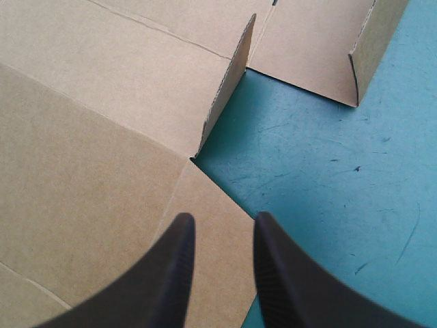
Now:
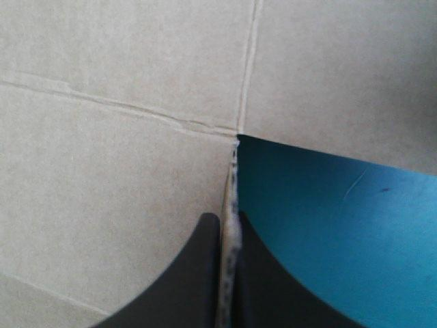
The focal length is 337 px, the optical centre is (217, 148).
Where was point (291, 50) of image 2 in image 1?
out of view
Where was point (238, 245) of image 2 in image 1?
on the gripper
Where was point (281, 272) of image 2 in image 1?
on the gripper
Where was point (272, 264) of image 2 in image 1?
on the gripper
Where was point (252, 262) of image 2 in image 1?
on the gripper
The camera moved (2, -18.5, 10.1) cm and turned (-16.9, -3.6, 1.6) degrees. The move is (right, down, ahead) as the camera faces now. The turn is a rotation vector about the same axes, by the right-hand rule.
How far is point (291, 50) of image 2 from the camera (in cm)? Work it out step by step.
Same point in image 1: out of view, so can't triangulate
Estimated depth ≈ 15.6 cm
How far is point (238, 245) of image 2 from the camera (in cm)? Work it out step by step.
Same point in image 1: it moves with the camera, so can't triangulate
Estimated depth ≈ 9.3 cm
